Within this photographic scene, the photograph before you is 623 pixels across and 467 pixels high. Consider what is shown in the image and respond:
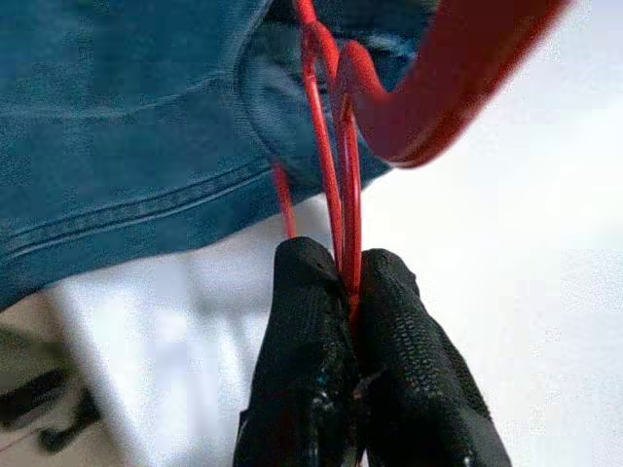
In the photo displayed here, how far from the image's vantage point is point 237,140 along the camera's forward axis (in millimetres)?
187

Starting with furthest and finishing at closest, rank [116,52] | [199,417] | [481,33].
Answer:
[116,52] → [199,417] → [481,33]

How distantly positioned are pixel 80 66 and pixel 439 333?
0.204 m

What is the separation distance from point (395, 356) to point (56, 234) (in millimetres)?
156

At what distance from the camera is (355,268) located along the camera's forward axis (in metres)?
0.077

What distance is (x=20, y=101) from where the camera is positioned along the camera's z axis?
0.183m

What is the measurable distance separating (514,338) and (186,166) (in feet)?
0.564

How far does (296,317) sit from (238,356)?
0.099m

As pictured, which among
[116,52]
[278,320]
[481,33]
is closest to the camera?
[481,33]

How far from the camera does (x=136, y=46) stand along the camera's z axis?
190 mm

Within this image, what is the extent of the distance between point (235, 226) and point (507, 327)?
13.6 centimetres

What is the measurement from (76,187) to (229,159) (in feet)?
0.219

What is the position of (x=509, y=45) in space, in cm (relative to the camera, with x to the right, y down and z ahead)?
(2.3, -2.2, 4.6)

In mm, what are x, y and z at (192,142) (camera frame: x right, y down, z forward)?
(-57, -41, 186)

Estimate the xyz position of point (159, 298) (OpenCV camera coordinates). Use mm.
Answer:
(-62, 28, 160)

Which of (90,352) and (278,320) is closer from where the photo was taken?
(278,320)

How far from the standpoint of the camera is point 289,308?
67 mm

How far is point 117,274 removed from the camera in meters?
0.163

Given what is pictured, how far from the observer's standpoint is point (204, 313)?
0.520 feet

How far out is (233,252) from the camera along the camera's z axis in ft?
0.565

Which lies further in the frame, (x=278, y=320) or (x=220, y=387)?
(x=220, y=387)

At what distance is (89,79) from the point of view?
188 mm
